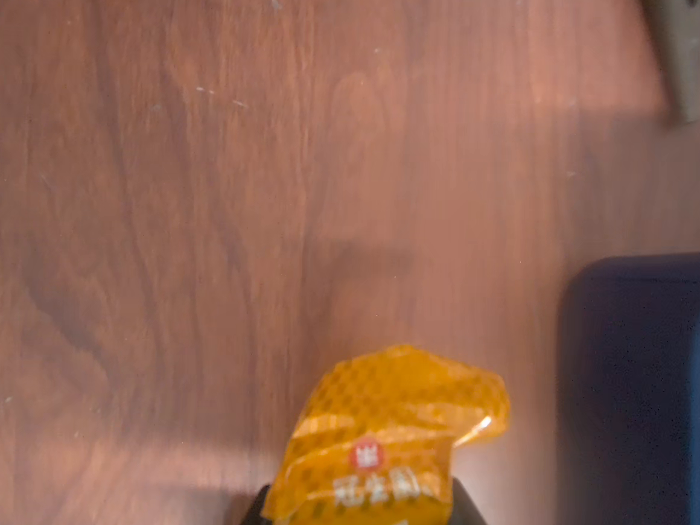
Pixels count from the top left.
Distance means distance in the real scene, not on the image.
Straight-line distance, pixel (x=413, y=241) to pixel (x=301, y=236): 37 millimeters.
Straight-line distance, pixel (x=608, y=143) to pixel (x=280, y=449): 147 millimeters.
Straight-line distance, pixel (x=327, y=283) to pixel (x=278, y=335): 23 millimeters.
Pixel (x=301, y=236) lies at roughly 134 millimeters from the camera.
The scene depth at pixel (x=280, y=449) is 133 millimeters.
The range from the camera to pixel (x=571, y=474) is 133 millimeters.
